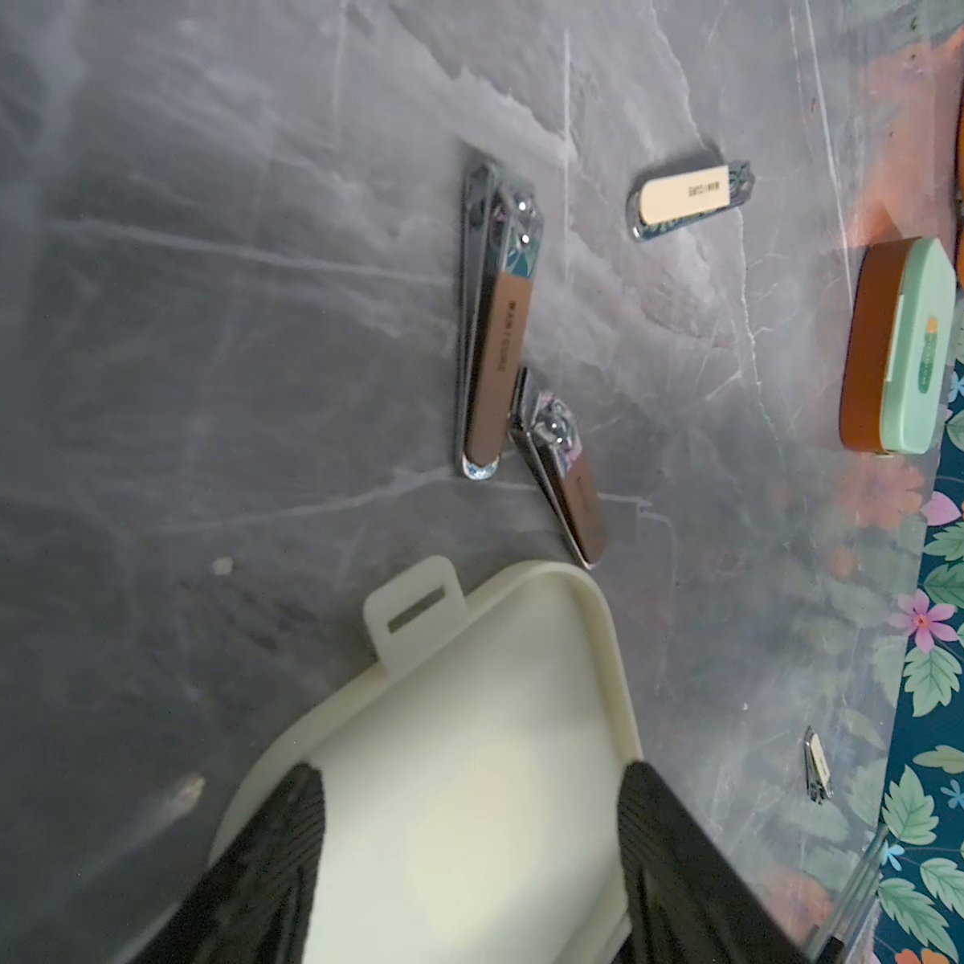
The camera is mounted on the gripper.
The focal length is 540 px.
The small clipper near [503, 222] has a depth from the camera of 11 centimetres.
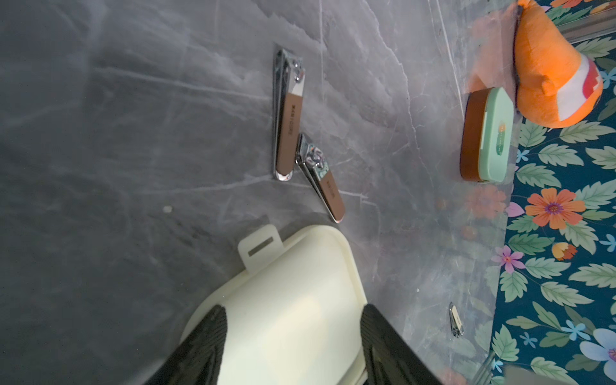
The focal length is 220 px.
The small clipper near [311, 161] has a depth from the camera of 12 centimetres.
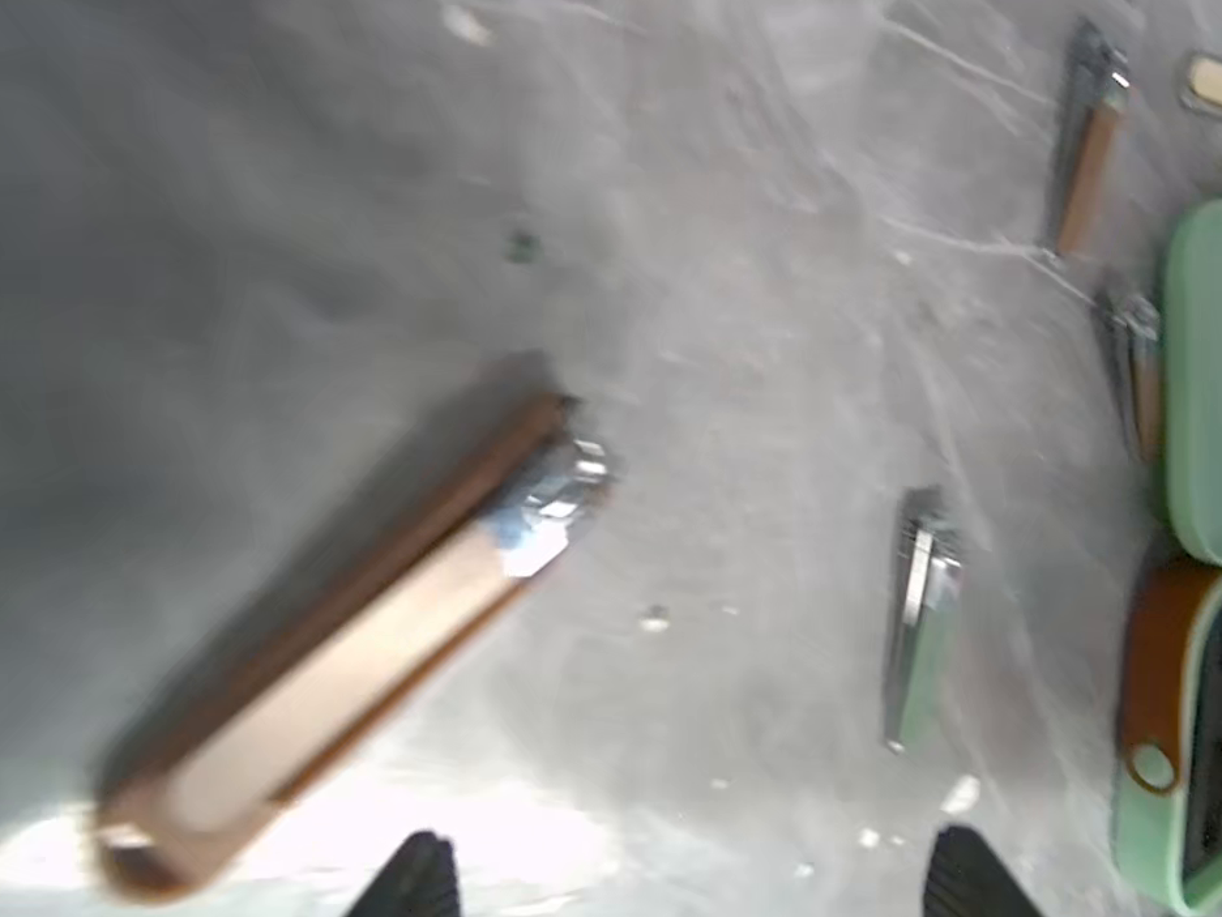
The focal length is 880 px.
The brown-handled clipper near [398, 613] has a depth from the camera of 13 centimetres.
